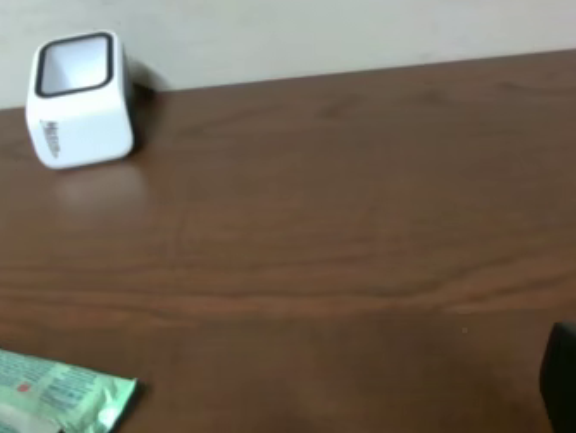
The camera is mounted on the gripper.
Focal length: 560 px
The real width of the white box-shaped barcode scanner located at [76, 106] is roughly 3.5 in.
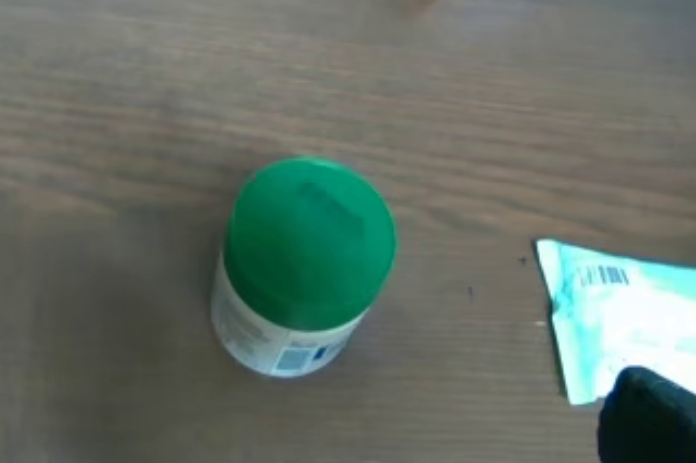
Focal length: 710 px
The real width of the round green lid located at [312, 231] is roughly 2.5 in.
